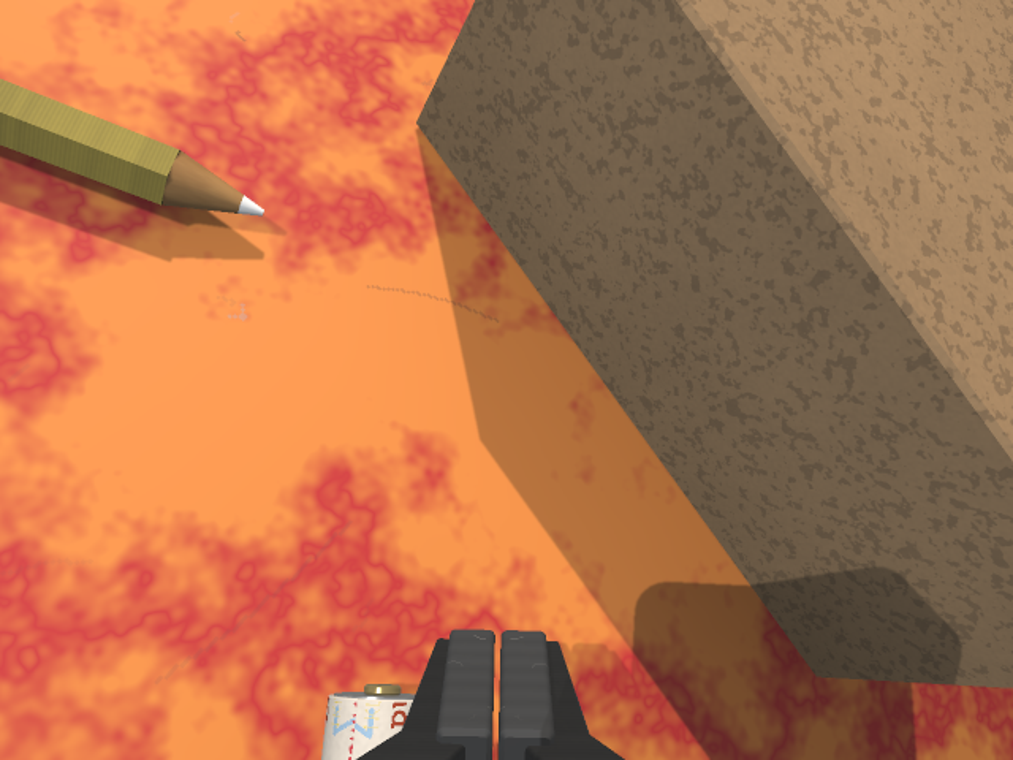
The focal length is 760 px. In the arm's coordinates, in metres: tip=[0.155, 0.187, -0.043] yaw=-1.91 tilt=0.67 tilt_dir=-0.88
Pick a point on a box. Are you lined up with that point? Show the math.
Box: pixel (781, 284)
Spot straight below the gripper: (428, 696)
Gap right in the picture ~ 0.030 m
Gap up in the picture ~ 0.053 m
Picture right, in the arm's axes = (cos(yaw), sin(yaw)) = (cos(-1.91), sin(-1.91)) = (-0.333, -0.943)
Picture up, in the arm's axes = (-sin(yaw), cos(yaw)) = (0.943, -0.333)
Move = gap right * picture right + gap up * picture up = 0.030 * (-0.333, -0.943) + 0.053 * (0.943, -0.333) = (0.040, -0.046) m
Target = tip + move = (0.155, 0.187) + (0.040, -0.046) = (0.195, 0.141) m
Length of the move = sqrt(0.040**2 + (-0.046)**2) = 0.061 m
Lined up (within 0.02 m)? 0.061 >= 0.02, so no
